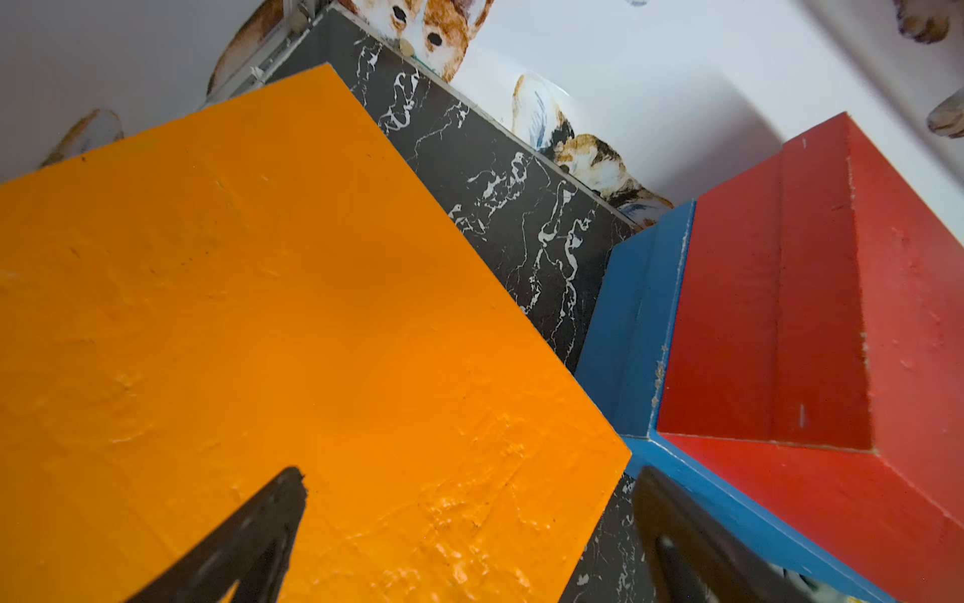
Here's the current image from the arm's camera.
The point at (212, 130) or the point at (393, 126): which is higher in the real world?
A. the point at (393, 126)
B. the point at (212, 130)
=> B.
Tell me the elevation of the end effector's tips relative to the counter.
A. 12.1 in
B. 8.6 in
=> B.
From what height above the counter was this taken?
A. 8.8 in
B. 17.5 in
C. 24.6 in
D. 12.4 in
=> D.
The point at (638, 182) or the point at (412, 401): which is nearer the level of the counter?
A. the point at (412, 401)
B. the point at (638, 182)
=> B.
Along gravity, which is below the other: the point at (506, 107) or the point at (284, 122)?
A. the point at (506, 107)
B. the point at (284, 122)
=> A.
